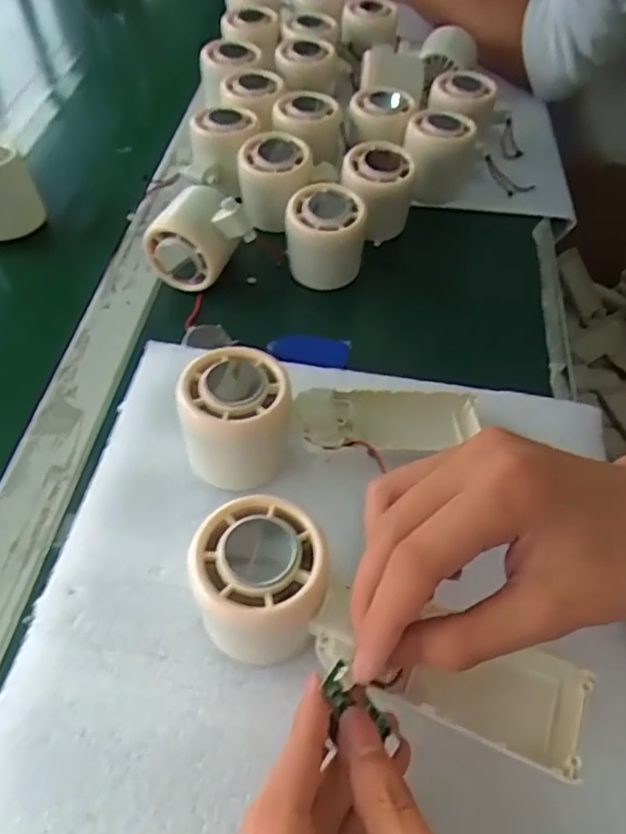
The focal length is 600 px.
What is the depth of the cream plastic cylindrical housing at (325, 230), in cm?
44.0
